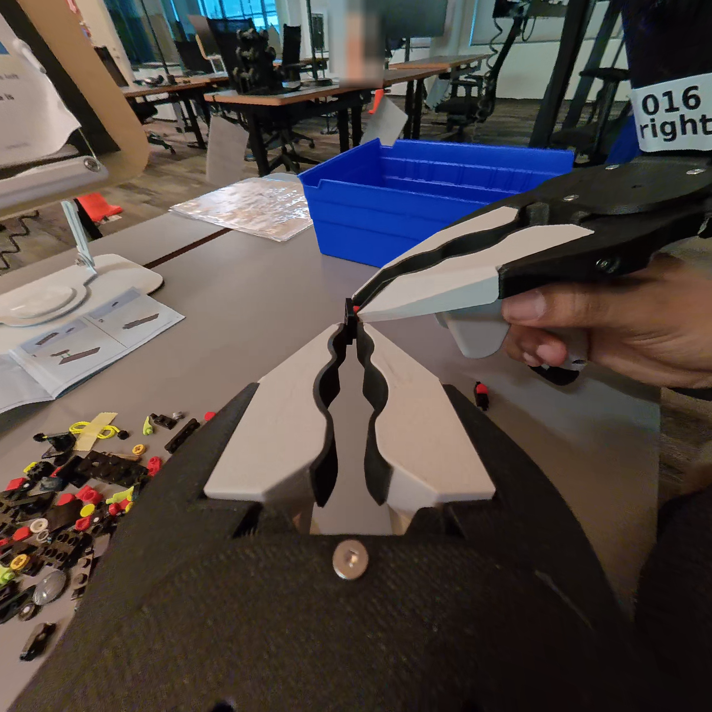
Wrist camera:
What's the camera depth reading for pixel (688, 356)? Tell me briefly.
=> Estimated at 13.9 cm.
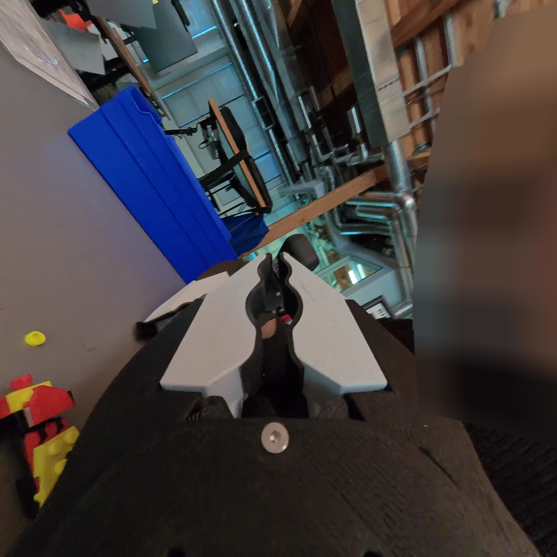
What's the camera depth reading for pixel (229, 481)? Tell me briefly.
=> Estimated at 4.4 cm.
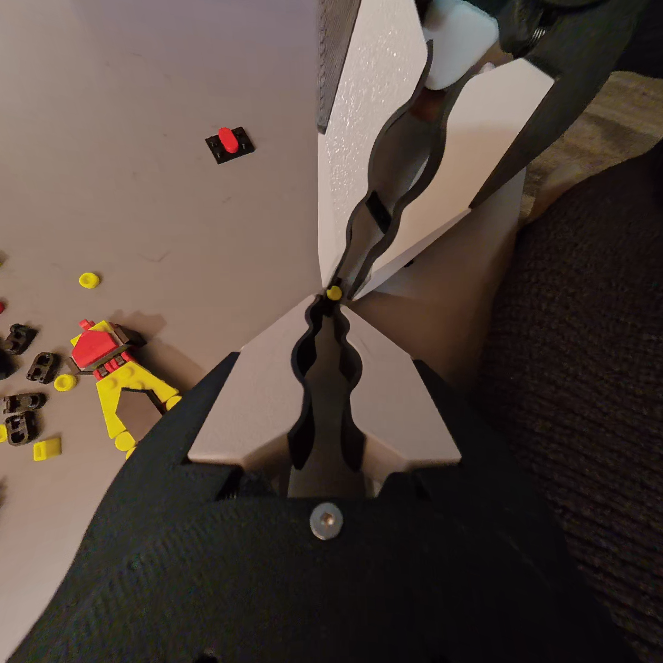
What's the camera depth reading for pixel (22, 2)? Tell me briefly.
=> Estimated at 17.2 cm.
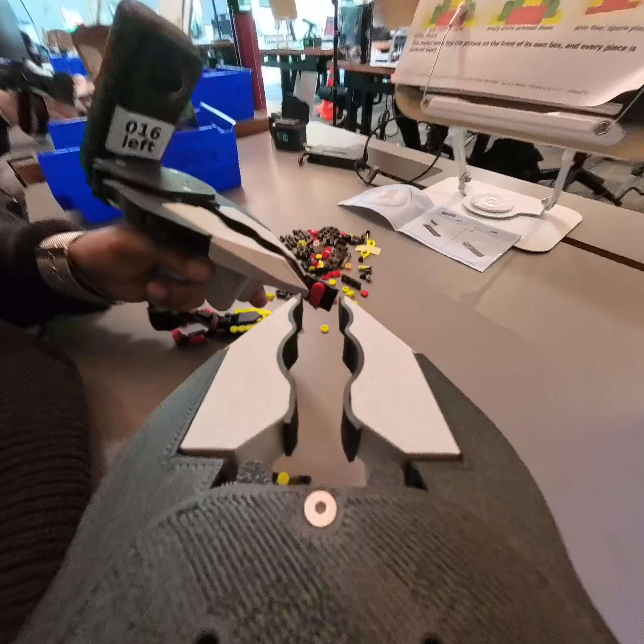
What's the camera depth reading for pixel (74, 491)? Tell me briefly.
=> Estimated at 15.3 cm.
